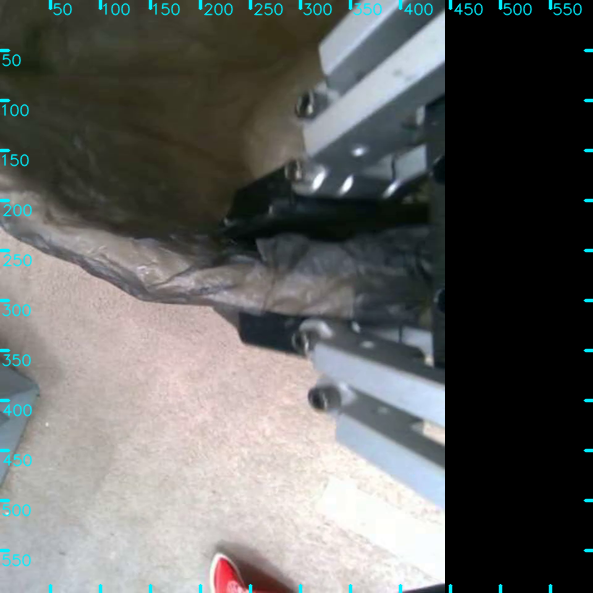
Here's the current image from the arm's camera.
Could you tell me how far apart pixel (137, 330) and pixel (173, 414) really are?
I get 12.0 cm.

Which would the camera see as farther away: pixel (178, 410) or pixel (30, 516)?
Pixel (30, 516) is the farther one.

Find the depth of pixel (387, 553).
It's 31.7 cm away.

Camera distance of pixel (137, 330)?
Close to 42.4 cm.

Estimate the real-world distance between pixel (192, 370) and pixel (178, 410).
roughly 5.9 cm

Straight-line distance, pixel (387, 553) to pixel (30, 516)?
Straight line: 45.3 cm.

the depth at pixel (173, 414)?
40.5 cm from the camera.

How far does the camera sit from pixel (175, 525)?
About 41.2 cm.

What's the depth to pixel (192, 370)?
Pixel (192, 370) sits about 39.3 cm away.

